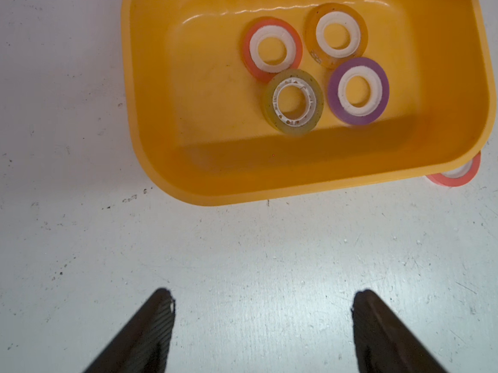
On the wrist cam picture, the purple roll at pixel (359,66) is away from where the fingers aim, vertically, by 32 mm up.
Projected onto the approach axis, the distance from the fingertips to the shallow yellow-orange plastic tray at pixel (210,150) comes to 152 mm.
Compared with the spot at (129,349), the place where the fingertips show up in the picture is higher.
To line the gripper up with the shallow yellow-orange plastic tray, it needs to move 42 mm left.
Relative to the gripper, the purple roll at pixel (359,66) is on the right.
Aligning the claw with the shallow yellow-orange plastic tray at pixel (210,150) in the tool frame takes 42 mm left and 26 mm down.
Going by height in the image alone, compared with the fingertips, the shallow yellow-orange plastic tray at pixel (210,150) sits higher.
